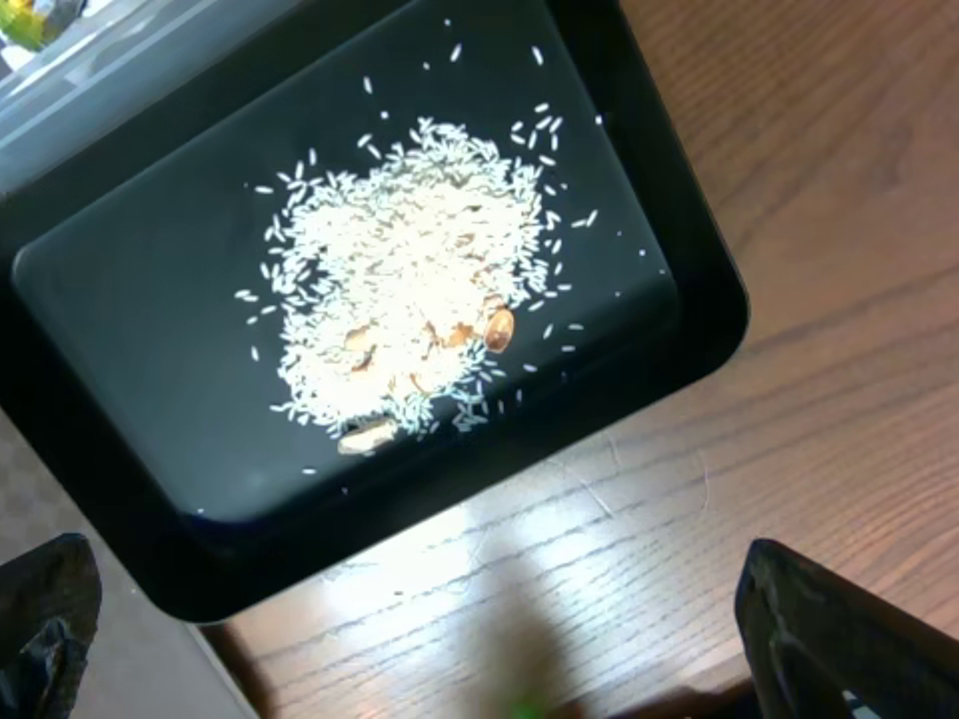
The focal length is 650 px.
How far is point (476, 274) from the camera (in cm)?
27.2
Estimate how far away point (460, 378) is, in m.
0.29
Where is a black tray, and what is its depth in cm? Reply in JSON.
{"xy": [84, 282], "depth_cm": 27.6}
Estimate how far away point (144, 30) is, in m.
0.17
